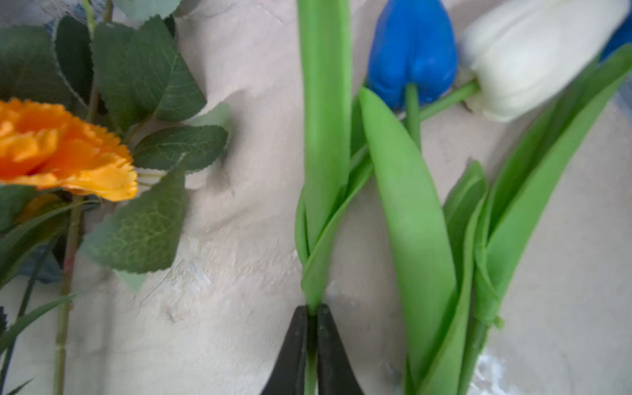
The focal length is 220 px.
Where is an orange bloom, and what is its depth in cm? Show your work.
Location: (56, 151)
Edge pixels: (62, 186), (73, 116)
Size in pixels = √((73 − 62)² + (186 − 116)²) = 71 px
Actual size ≈ 2.3 cm
Distance from the camera = focal length × actual size / size in pixels = 220 × 2.3 / 71 = 7.1 cm
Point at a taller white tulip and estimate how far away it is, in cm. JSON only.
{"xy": [532, 43], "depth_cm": 7.1}
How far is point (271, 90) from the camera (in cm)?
11.6
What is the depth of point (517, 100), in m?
0.08
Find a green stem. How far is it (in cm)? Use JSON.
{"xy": [413, 128], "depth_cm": 8.1}
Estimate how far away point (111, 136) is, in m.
0.09
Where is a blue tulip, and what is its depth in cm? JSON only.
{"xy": [413, 50], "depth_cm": 8.0}
